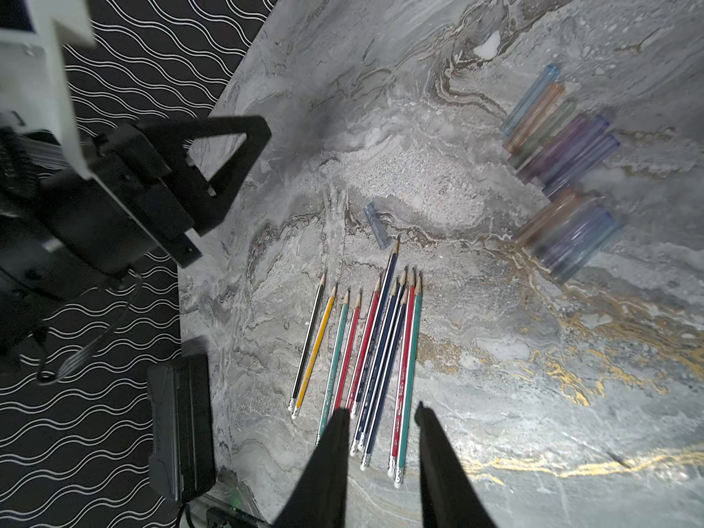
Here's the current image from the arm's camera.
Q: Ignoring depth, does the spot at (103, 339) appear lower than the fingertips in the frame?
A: No
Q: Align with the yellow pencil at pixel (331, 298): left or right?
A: Left
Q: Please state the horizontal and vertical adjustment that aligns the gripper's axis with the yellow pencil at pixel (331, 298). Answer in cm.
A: 6.7cm to the left, 10.4cm down
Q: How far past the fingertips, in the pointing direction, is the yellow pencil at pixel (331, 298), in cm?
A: About 22.5cm
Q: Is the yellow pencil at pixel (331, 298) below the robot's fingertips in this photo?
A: No
